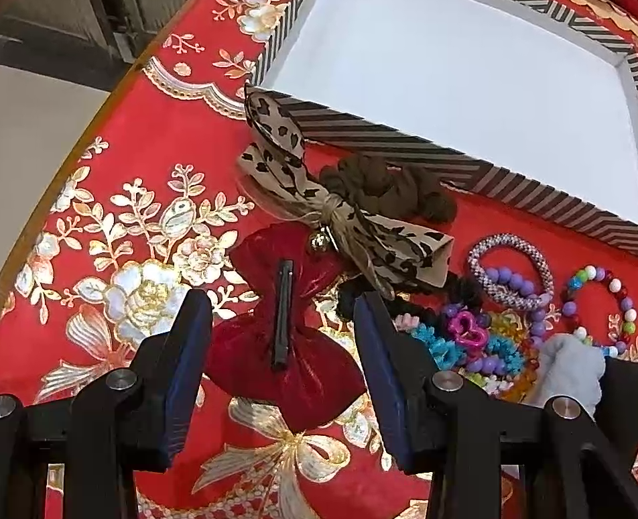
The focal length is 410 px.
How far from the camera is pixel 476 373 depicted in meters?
0.212

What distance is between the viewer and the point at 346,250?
20.9cm

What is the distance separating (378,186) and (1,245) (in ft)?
4.179

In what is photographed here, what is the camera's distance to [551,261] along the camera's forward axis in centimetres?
24.4

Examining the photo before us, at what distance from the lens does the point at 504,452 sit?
0.238ft

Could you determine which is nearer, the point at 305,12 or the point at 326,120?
the point at 326,120

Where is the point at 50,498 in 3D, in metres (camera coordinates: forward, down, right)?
(0.168, 0.142, -0.143)

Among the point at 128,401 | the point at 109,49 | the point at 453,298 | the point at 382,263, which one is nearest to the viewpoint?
the point at 128,401

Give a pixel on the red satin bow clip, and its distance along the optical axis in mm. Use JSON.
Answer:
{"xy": [286, 351], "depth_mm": 192}

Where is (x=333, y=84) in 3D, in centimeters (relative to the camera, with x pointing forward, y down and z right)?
(27.0, -12.1, 1.2)

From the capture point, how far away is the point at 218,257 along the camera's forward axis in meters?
0.226

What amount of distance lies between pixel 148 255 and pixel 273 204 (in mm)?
78

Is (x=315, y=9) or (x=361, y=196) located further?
(x=315, y=9)

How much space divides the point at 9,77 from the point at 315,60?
5.325ft

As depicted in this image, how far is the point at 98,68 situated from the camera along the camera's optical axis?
1.219 metres

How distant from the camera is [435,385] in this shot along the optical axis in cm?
8.1

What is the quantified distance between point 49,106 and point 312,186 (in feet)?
4.655

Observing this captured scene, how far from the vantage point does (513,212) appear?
252mm
